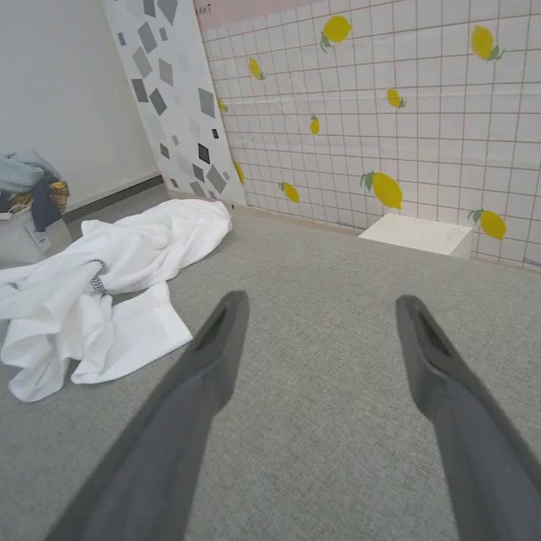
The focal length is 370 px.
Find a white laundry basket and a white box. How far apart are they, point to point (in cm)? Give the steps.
White laundry basket: at (5, 246), depth ≈ 123.5 cm
White box: at (436, 237), depth ≈ 81.9 cm
Gap across the image ≈ 131.6 cm
Depth gap = 123.5 - 81.9 = 41.6 cm
Straight-line distance = √(gap across the image² + depth gap²) = √(131.6² + 41.6²) = 138.0 cm
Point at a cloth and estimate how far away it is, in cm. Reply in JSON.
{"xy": [32, 312], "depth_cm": 25.8}
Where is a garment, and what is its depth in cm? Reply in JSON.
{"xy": [12, 171], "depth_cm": 121.2}
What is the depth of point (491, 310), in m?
0.27
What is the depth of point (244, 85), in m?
1.06
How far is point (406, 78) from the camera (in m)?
0.76
